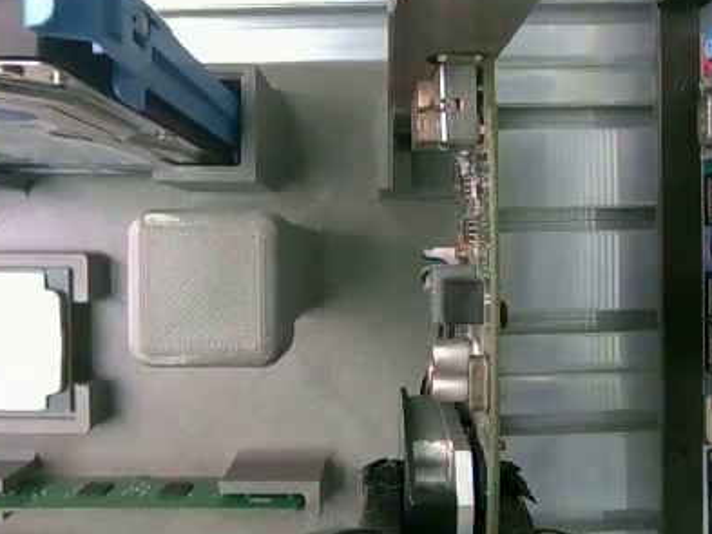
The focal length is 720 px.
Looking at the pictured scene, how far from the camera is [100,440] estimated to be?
10.77 inches

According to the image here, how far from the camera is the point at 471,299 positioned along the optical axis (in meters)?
0.13

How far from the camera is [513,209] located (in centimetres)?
26.8

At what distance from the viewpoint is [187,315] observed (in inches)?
5.12

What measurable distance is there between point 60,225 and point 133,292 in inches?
6.15

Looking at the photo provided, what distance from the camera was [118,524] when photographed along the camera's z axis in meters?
0.27

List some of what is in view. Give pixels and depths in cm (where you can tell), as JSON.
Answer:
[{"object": "narrow green memory stick", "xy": [104, 491], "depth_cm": 26.0}, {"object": "tray", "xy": [328, 371], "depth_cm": 27.0}, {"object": "processor chip", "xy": [4, 343], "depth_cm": 26.0}, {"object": "hard drive", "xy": [15, 104], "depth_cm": 14.5}, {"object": "gpu", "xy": [470, 265]}]

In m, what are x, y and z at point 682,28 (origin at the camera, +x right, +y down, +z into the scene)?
(0.116, -0.085, 0.246)

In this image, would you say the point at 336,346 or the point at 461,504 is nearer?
the point at 461,504

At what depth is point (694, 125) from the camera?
24.6 centimetres

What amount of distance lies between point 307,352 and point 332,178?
6.6 centimetres

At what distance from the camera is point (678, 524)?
253mm

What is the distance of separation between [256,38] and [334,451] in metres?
0.16

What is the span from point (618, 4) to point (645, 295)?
111 mm

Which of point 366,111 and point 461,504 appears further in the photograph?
point 366,111

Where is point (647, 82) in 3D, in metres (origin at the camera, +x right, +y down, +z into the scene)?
(0.111, -0.070, 0.263)

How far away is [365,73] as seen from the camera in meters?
0.27
